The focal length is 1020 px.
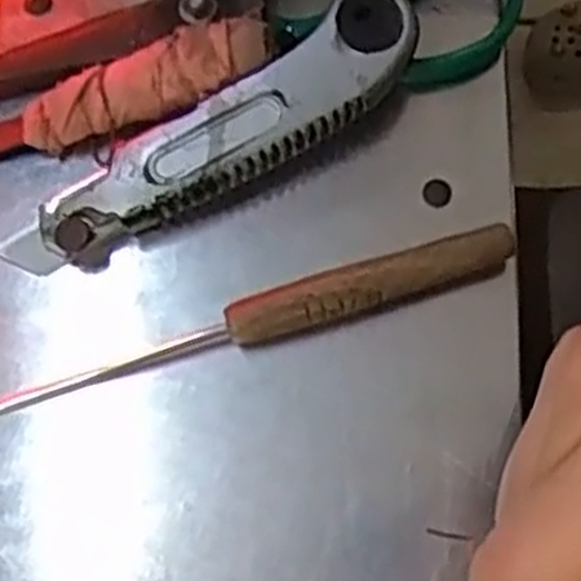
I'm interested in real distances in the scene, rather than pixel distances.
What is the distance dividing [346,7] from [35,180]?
129 mm

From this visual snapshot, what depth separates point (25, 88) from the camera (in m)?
0.386

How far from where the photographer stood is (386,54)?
0.353 m

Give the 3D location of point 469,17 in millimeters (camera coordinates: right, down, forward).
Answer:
(70, -106, 391)

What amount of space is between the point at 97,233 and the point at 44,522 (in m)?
0.098

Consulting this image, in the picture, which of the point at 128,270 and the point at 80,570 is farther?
the point at 128,270

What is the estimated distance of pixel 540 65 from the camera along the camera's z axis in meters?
1.263

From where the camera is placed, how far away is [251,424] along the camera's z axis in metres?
0.341

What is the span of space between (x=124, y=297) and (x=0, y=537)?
0.090m

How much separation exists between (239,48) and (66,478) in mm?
158

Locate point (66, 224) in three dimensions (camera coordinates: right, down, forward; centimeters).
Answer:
(-7.7, -2.3, 35.6)

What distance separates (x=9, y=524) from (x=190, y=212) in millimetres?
120

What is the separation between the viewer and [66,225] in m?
0.355

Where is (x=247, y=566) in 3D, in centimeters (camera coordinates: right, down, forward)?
(-1.4, 8.8, 32.8)

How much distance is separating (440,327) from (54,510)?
14.1 cm

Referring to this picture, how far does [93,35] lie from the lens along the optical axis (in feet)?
1.256

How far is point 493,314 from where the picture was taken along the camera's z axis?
351 mm

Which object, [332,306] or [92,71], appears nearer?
[332,306]

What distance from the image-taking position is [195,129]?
35.3cm

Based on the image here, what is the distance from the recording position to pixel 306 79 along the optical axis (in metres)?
0.353
